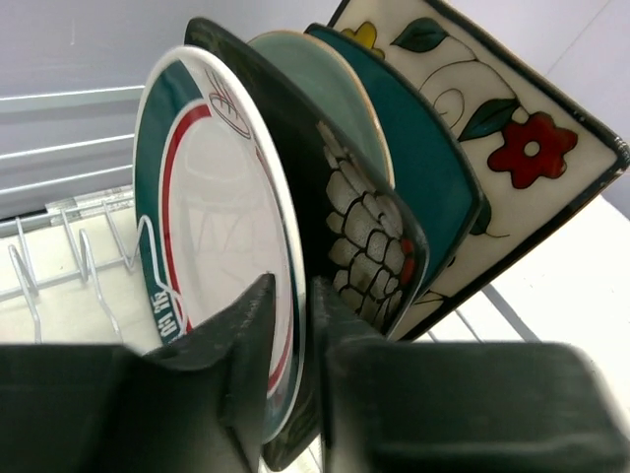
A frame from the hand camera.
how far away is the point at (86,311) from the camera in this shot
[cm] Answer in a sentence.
It's roughly 27.3 centimetres from the lens.

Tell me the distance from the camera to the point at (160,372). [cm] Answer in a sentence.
I'd estimate 4.2 centimetres.

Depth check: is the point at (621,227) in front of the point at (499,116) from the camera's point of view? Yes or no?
No.

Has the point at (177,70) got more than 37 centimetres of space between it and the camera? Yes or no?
No.

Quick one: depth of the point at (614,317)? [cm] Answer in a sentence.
It's roughly 43.2 centimetres from the lens.

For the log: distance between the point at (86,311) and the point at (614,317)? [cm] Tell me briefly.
Estimated: 53.1 centimetres.

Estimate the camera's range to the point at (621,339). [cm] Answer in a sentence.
The point at (621,339) sits about 41.5 centimetres away.

